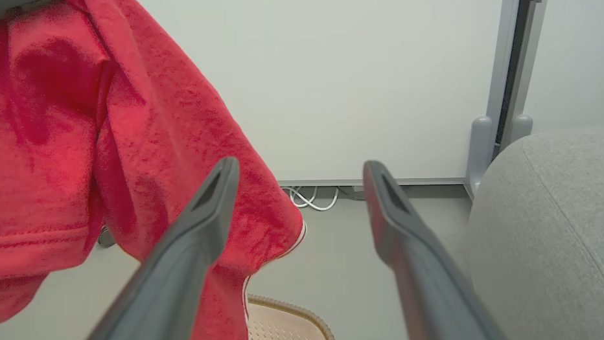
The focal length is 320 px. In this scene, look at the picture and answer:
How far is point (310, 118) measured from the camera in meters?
0.747

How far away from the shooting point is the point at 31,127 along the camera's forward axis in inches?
5.11

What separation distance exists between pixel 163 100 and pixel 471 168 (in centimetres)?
76.2

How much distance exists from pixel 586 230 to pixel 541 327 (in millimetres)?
95

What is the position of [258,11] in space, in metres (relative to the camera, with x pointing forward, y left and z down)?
(0.627, 0.090, -0.325)

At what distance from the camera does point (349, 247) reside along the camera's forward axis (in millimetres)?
744

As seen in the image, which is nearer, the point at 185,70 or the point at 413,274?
the point at 413,274

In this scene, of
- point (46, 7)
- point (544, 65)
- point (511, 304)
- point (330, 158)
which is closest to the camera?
point (46, 7)

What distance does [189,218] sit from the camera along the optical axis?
3.10 inches

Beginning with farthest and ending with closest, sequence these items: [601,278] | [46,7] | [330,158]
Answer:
[330,158] > [601,278] > [46,7]

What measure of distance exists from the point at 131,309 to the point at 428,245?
0.202 ft

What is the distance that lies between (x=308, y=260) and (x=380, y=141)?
323 mm

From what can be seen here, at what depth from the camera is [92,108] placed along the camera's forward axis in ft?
0.453

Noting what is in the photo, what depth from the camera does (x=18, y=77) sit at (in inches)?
4.79

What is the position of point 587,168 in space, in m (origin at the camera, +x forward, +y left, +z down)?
(0.328, -0.306, -0.002)

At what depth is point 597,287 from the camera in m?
0.240

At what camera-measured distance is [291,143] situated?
31.34 inches

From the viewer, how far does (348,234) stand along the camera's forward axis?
30.54 inches

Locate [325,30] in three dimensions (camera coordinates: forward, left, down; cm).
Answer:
(62.7, -4.7, -28.5)

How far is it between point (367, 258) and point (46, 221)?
65.4 cm

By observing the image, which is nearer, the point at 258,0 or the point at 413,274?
the point at 413,274

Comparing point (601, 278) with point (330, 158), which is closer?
point (601, 278)

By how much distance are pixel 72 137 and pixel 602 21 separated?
31.52 inches
